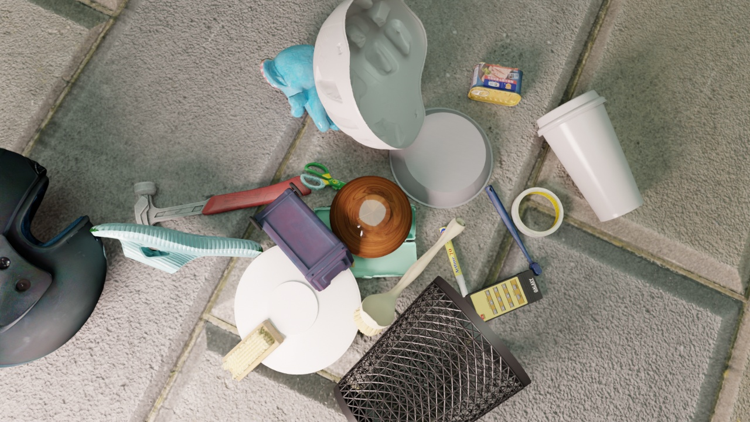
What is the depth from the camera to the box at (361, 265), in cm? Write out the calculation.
Edge pixels: (314, 211), (415, 211)
Physical size parallel to the image plane ≈ 18.4 cm
Size in pixels = 415 - 314 = 101 px
Focal length ≈ 540 px
Distance from the camera = focal length * physical size / size in pixels = 540 * 18.4 / 101 = 98.4 cm
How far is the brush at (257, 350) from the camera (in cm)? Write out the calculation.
Edge pixels: (229, 371), (276, 328)
Physical size parallel to the image plane ≈ 10.8 cm
Size in pixels = sqrt((276 - 229)^2 + (371 - 328)^2) = 64 px
Distance from the camera = focal length * physical size / size in pixels = 540 * 10.8 / 64 = 91.1 cm
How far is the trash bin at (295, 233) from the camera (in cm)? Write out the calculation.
Edge pixels: (270, 202), (336, 275)
Physical size parallel to the image plane ≈ 16.3 cm
Size in pixels = sqrt((336 - 270)^2 + (275 - 202)^2) = 98 px
Distance from the camera = focal length * physical size / size in pixels = 540 * 16.3 / 98 = 89.8 cm
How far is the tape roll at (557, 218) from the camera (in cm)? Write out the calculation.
Edge pixels: (510, 212), (564, 212)
Physical size parallel to the image plane ≈ 10.0 cm
Size in pixels = 564 - 510 = 54 px
Distance from the camera = focal length * physical size / size in pixels = 540 * 10.0 / 54 = 100.0 cm
